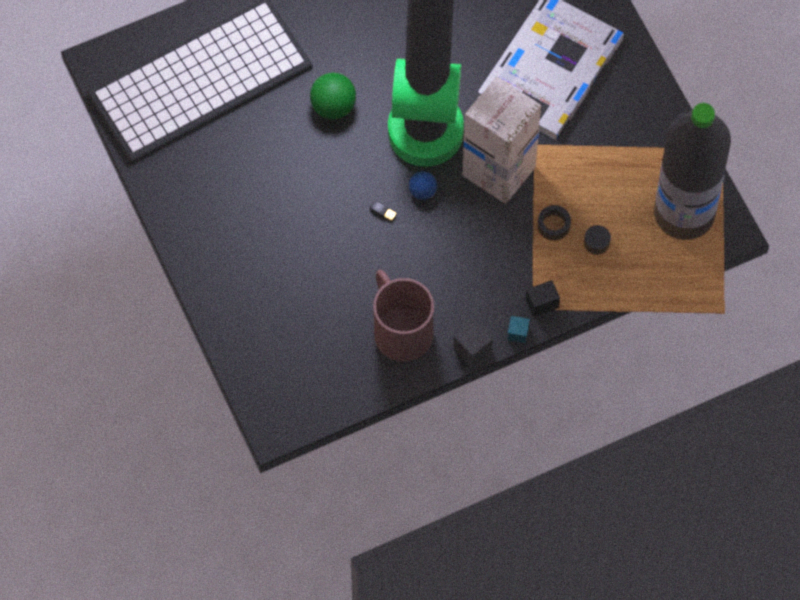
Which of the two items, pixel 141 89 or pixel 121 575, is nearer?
pixel 141 89

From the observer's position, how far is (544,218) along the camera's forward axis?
4.488 m

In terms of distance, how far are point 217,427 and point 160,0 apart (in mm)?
803

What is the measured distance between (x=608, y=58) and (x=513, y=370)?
0.790 m

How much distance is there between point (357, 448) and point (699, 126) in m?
1.151

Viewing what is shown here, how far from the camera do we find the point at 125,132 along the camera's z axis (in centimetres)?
453.1

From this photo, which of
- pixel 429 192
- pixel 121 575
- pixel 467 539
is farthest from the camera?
pixel 121 575

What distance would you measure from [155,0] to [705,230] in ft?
4.574

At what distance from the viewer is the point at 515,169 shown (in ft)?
14.553

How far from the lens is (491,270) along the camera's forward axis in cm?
446.3

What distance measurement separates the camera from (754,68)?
214.00 inches

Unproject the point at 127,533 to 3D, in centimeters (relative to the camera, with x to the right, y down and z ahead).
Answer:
(-43.9, 37.6, 510.0)

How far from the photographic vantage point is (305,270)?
4.463 metres

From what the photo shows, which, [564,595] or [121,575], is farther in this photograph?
[121,575]

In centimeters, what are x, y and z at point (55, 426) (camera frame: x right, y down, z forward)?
(-56.3, 20.7, 517.4)

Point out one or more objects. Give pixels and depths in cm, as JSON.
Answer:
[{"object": "book", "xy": [556, 60], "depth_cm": 457.3}, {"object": "block", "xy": [542, 298], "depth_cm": 440.5}]

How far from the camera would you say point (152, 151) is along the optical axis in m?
4.530

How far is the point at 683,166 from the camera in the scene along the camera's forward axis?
14.028ft
